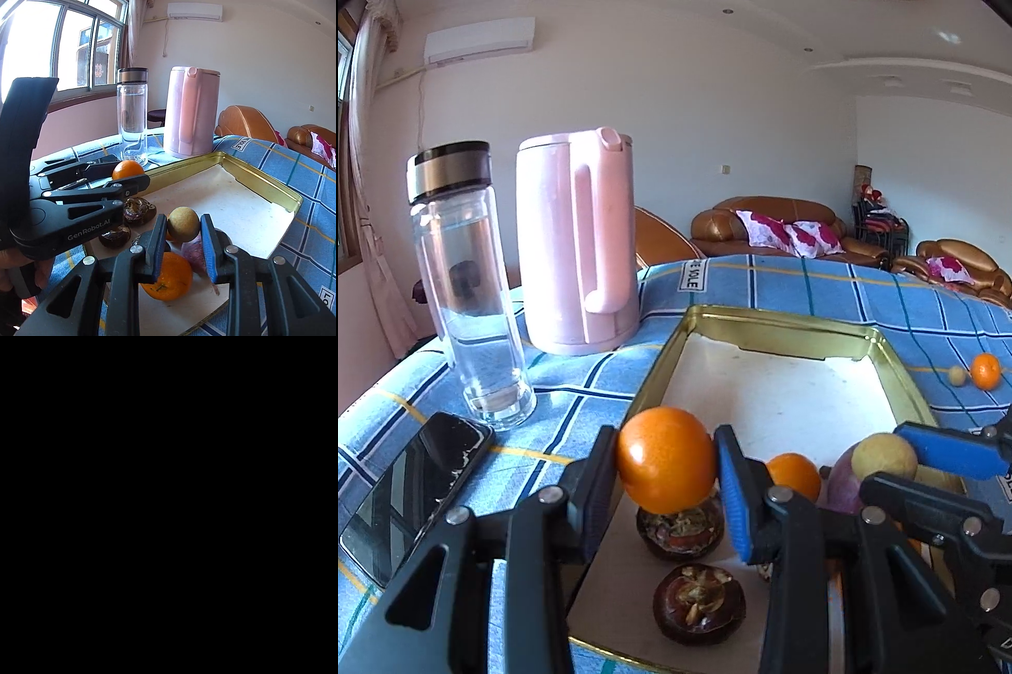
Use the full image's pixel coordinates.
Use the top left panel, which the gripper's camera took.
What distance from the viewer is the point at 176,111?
0.356 m

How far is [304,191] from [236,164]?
17.3 cm

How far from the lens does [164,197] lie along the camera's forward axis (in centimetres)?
25.5

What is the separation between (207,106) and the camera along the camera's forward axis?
13.40 inches

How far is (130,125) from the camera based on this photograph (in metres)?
0.313

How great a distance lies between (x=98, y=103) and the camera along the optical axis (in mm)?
1421

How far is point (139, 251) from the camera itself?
2.92 inches

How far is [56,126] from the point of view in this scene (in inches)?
40.59

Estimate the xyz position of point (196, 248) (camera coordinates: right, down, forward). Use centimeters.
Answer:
(2.5, 7.3, 12.8)

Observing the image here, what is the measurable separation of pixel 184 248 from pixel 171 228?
0.149 ft

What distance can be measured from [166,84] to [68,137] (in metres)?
1.660

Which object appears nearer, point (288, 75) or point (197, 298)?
point (197, 298)

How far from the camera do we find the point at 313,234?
0.165m

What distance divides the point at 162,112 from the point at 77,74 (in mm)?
1234

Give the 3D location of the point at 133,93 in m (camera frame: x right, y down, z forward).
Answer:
(-0.072, -0.147, 0.286)

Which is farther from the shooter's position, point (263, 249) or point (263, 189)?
point (263, 189)

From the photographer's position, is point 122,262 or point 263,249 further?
point 263,249

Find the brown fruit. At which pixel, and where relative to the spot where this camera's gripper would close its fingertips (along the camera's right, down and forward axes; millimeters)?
[183, 224], offset (-1, -4, -18)
